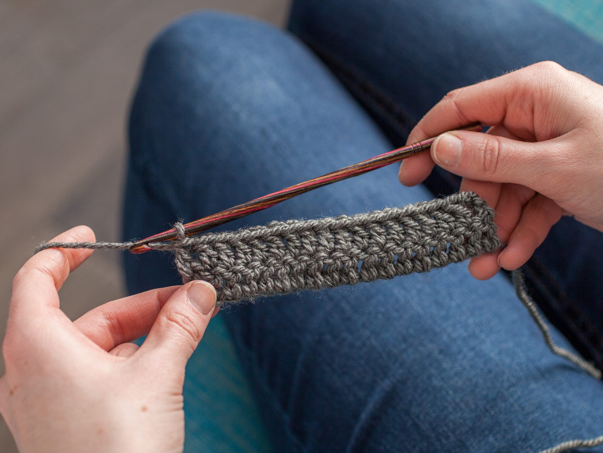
Question: Depth to the multicolored hook shaft, please. Report lengths in meters.
Answer: 0.179 m

Question: How much depth separates the point at column 280, row 261 from the point at column 368, row 310? Report lengths in meters.
Answer: 0.037 m

Question: Work out how far the point at column 260, row 252 is from the camera's viewpoint. Report lengths in meters.
Answer: 0.172 m

Question: What's the depth of the point at column 145, row 149 in this frame? Report lengths in meters.
Answer: 0.259 m

